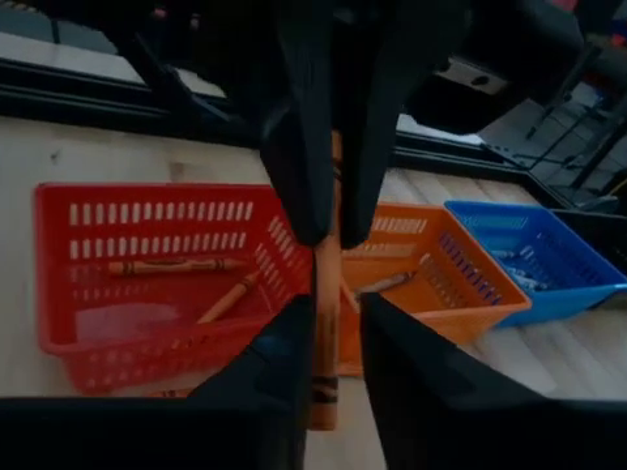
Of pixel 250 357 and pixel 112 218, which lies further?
pixel 112 218

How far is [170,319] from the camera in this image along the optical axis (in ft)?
0.835

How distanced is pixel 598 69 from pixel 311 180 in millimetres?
4315

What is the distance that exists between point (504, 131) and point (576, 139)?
2.092ft

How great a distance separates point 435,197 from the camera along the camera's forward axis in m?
0.516

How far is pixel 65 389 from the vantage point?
20.3 centimetres

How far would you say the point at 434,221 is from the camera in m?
0.374

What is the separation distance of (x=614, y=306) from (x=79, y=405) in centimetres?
55.1

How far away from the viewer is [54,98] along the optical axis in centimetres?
36.7

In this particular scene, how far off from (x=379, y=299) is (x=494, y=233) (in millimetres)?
380

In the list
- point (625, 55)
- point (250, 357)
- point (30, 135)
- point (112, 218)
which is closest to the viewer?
point (250, 357)

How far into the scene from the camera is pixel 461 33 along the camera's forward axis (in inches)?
5.69

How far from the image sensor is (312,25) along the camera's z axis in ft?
0.386

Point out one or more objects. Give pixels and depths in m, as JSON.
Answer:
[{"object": "red basket", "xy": [167, 280], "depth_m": 0.278}]

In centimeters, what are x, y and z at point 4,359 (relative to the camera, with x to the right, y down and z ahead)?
(-15.4, 6.2, 20.3)

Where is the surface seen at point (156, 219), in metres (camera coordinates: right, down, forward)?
(-0.103, -0.010, 0.271)

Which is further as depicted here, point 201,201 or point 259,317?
point 201,201

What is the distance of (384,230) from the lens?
0.356 metres
